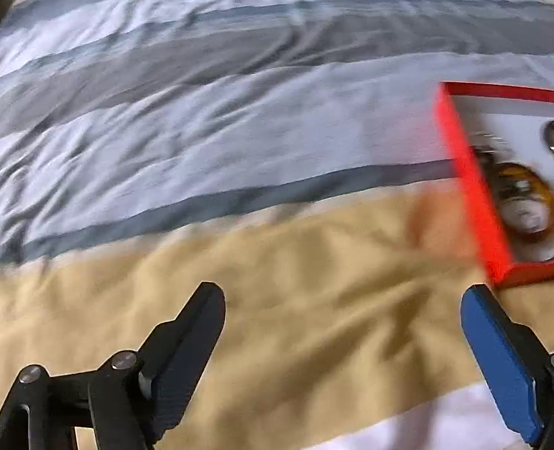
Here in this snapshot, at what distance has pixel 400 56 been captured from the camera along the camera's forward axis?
404mm

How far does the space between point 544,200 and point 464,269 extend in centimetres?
11.5

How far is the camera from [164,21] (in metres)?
0.549

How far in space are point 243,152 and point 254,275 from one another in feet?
0.411

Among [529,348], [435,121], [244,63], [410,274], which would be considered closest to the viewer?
[529,348]

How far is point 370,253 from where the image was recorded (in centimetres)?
24.1

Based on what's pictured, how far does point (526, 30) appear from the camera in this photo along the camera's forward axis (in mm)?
455

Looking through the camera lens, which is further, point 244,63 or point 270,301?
point 244,63

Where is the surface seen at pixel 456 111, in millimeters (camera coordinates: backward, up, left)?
(-327, 118, -184)

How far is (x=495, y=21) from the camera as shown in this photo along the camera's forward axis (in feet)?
1.564

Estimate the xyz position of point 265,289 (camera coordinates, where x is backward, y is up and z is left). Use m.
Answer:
(-0.238, -0.043, 0.008)

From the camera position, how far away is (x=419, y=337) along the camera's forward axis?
8.16 inches

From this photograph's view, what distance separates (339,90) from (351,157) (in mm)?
110

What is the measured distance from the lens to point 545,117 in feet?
1.030

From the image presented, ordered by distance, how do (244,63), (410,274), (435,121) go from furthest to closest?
(244,63) → (435,121) → (410,274)

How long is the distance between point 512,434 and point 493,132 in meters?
0.286

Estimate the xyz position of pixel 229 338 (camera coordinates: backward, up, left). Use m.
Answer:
(-0.212, -0.069, 0.031)

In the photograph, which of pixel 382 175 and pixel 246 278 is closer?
pixel 246 278

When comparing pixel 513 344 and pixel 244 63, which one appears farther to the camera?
pixel 244 63

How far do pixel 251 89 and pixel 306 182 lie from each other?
0.504 ft

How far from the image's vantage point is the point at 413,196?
0.273 meters

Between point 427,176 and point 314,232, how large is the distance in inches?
4.43

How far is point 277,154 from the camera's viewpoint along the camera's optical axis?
1.034 ft
